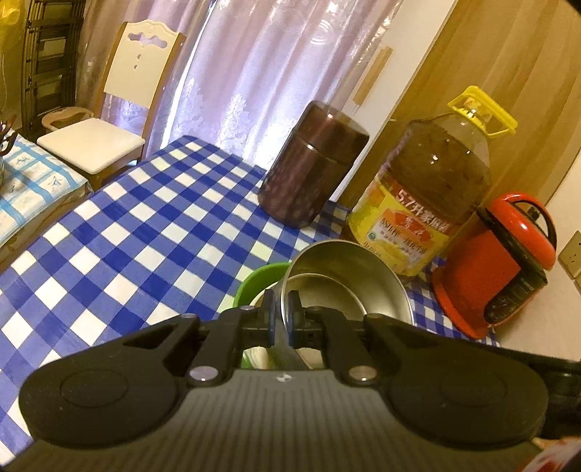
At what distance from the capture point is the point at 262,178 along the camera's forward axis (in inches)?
20.90

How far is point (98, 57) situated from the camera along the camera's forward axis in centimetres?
117.4

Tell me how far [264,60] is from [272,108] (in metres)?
0.256

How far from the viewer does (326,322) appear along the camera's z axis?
0.318ft

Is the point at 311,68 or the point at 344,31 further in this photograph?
the point at 311,68

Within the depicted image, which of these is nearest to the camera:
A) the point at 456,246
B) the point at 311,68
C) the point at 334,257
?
the point at 334,257

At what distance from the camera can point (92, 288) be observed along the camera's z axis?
216mm

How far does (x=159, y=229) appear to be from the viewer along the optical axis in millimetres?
317

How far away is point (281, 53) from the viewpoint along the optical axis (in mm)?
1123

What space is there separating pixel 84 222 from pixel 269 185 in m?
0.289

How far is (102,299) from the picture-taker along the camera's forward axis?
0.706 feet

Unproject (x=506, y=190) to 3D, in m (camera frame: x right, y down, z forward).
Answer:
(0.522, -0.093, 0.469)

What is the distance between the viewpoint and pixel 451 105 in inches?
12.89

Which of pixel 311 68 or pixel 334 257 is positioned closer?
pixel 334 257

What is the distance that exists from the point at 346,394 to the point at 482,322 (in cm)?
53.2

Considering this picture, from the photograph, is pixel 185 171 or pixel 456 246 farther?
pixel 456 246

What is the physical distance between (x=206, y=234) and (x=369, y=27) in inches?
48.76

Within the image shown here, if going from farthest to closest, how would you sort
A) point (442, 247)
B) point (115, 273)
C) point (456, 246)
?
point (456, 246)
point (442, 247)
point (115, 273)

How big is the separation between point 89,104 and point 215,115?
3.365ft

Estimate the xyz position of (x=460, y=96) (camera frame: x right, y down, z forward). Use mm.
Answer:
(252, -190, 291)

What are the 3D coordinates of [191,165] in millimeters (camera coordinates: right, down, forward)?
(-164, -114, 454)

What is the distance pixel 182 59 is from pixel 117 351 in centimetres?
148.2

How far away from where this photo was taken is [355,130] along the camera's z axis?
373 millimetres
